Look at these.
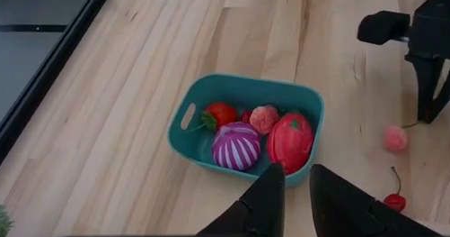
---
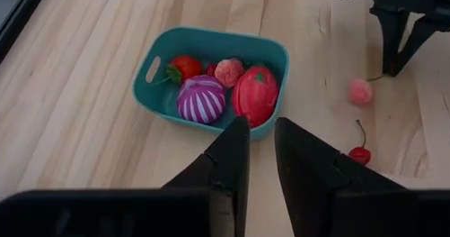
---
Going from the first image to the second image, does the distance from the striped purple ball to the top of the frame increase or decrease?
decrease
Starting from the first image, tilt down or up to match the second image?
down
